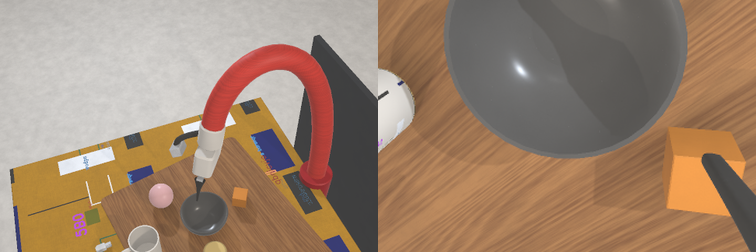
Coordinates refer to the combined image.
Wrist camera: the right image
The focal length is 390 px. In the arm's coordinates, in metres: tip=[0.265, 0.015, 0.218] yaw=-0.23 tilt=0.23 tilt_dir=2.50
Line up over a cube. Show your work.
Cube: pixel (690, 172)
Spot straight below the gripper: (584, 28)
Offset right in the picture ≈ 0.071 m
Offset up in the picture ≈ -0.071 m
Picture right, in the arm's axes = (cos(yaw), sin(yaw)) = (cos(-0.23), sin(-0.23)) = (0.974, -0.228)
Picture up, in the arm's axes = (-sin(yaw), cos(yaw)) = (0.228, 0.974)
Move = offset right * picture right + offset up * picture up = 0.071 * (0.974, -0.228) + (-0.071) * (0.228, 0.974) = (0.053, -0.085) m
Goal = tip + move = (0.265, 0.015) + (0.053, -0.085) = (0.318, -0.070) m
Distance to move = sqrt(0.053^2 + (-0.085)^2) = 0.100 m
Already lined up (within 0.02 m)? 0.100 >= 0.02, so no
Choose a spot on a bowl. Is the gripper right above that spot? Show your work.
Bowl: pixel (565, 39)
Spot straight below the gripper: (584, 28)
Offset right in the picture ≈ -0.011 m
Offset up in the picture ≈ -0.009 m
Picture right, in the arm's axes = (cos(yaw), sin(yaw)) = (cos(-0.23), sin(-0.23)) = (0.974, -0.228)
Picture up, in the arm's axes = (-sin(yaw), cos(yaw)) = (0.228, 0.974)
Move = offset right * picture right + offset up * picture up = -0.011 * (0.974, -0.228) + (-0.009) * (0.228, 0.974) = (-0.013, -0.006) m
Goal = tip + move = (0.265, 0.015) + (-0.013, -0.006) = (0.252, 0.009) m
Distance to move = sqrt((-0.013)^2 + (-0.006)^2) = 0.014 m
Lined up (within 0.02 m)? 0.014 < 0.02, so yes
